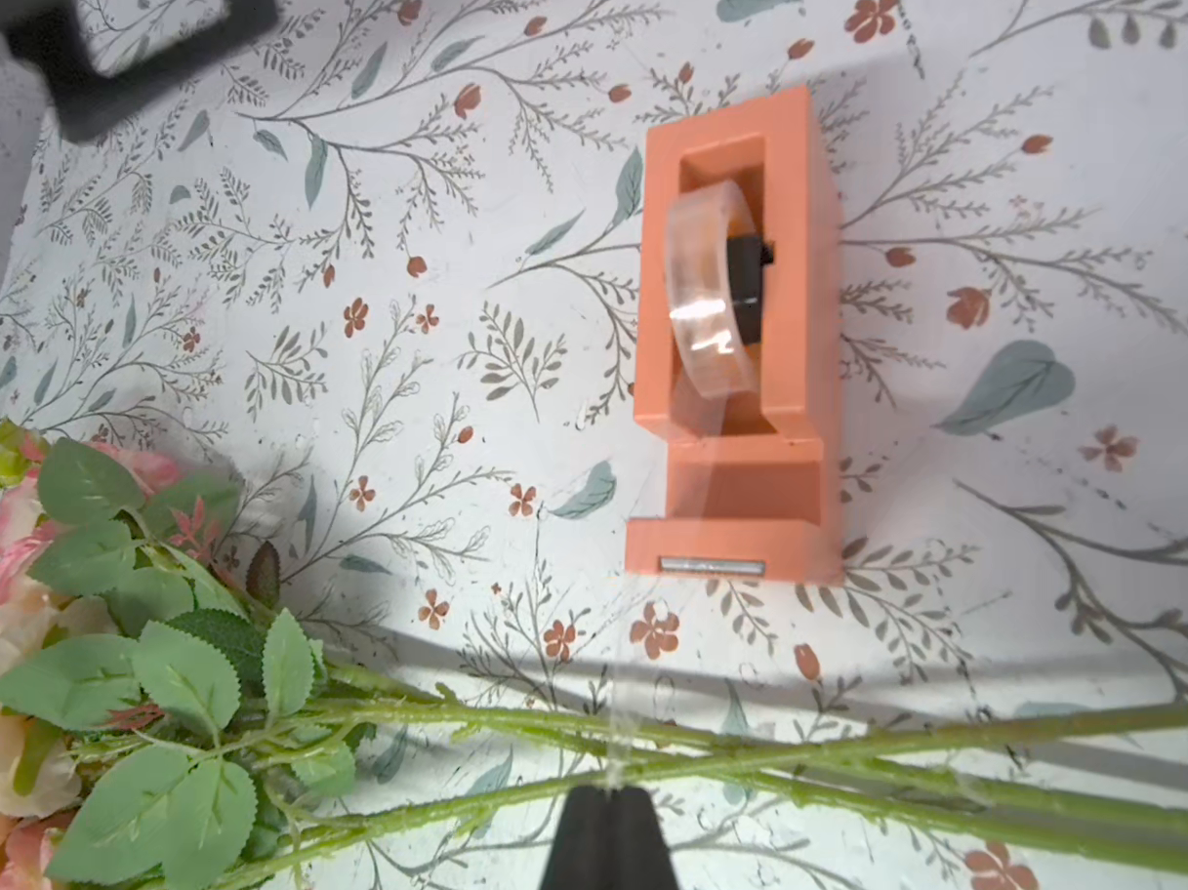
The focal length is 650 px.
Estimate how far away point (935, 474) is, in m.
0.18
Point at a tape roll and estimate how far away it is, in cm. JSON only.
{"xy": [711, 213], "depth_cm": 15.2}
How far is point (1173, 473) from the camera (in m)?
0.16
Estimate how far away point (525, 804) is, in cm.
22.3
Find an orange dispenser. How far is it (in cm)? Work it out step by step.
Position in the image: (737, 391)
Endpoints: (733, 107), (733, 575)
Apparent size = 575 - 107 = 468 px
Physical size: about 11.0 cm
Distance from the camera = focal length * physical size / apparent size = 650 * 11.0 / 468 = 15.3 cm
